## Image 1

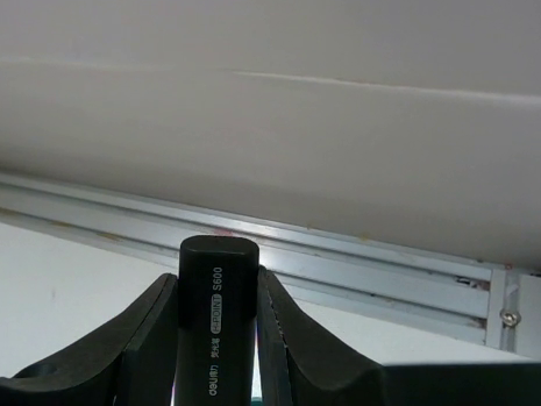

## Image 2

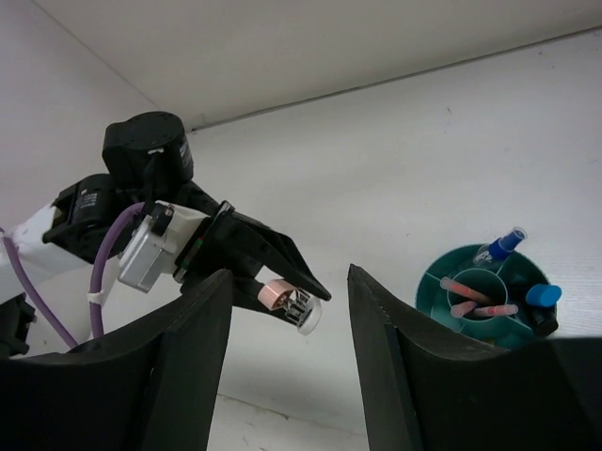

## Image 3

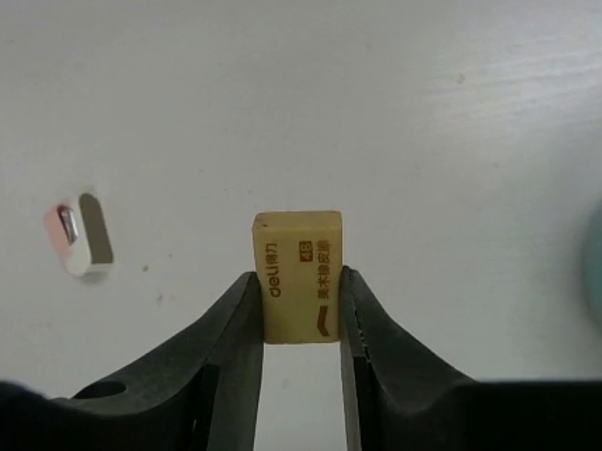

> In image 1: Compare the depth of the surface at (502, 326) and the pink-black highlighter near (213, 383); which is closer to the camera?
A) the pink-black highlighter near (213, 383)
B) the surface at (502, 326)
A) the pink-black highlighter near (213, 383)
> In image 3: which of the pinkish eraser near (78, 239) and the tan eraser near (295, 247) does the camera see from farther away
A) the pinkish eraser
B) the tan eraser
A) the pinkish eraser
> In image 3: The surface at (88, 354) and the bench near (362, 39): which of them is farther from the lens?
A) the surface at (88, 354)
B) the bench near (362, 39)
A) the surface at (88, 354)
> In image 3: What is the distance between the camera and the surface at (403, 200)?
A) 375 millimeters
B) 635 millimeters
A) 375 millimeters
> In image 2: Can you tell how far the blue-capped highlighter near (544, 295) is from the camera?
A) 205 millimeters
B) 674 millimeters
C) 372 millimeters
C) 372 millimeters
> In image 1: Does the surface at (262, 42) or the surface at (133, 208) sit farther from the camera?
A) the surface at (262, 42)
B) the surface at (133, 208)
B) the surface at (133, 208)
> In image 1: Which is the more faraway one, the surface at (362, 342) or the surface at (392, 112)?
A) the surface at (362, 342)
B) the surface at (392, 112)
A) the surface at (362, 342)
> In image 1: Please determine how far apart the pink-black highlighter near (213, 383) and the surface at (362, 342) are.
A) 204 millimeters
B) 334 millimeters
A) 204 millimeters
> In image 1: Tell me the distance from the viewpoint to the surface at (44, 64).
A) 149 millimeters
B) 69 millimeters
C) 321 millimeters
C) 321 millimeters
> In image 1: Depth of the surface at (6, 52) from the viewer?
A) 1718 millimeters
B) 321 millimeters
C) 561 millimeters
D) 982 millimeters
B) 321 millimeters
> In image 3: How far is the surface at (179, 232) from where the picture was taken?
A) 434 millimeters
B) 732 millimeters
A) 434 millimeters
